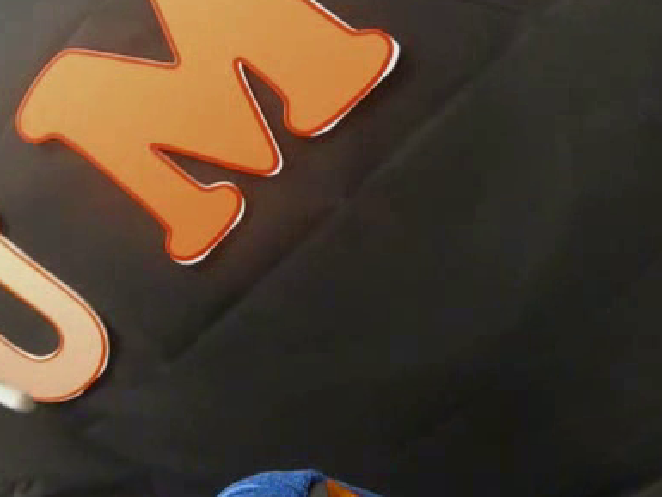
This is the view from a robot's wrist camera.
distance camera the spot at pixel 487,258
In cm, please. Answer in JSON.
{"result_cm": 63.7}
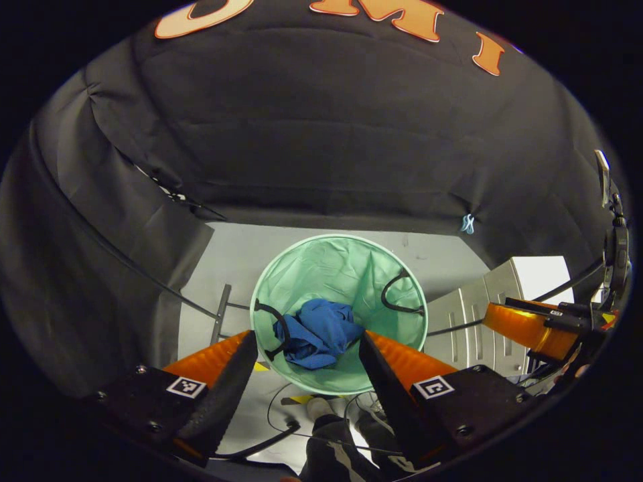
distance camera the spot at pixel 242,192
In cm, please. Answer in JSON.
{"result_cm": 78.0}
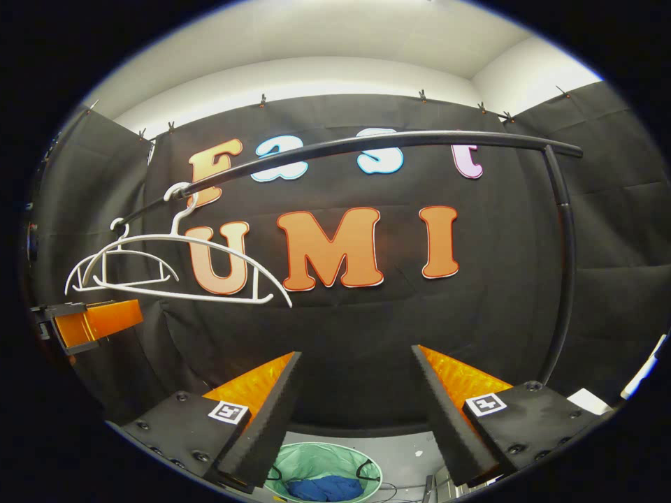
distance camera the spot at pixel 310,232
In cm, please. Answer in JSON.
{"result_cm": 79.8}
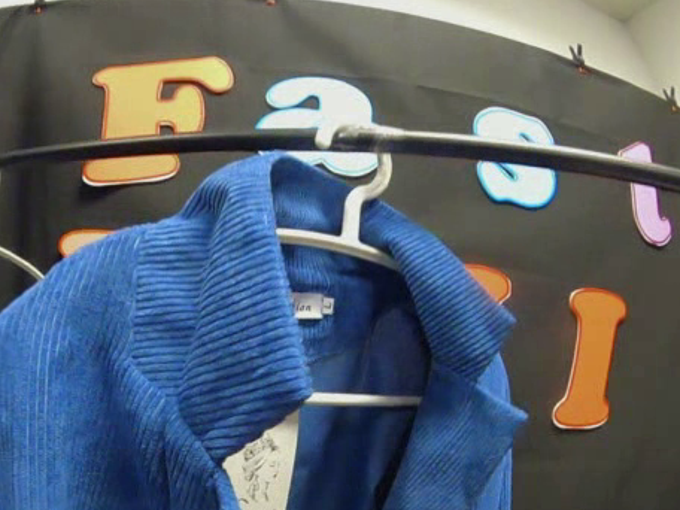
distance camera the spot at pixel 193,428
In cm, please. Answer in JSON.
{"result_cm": 16.1}
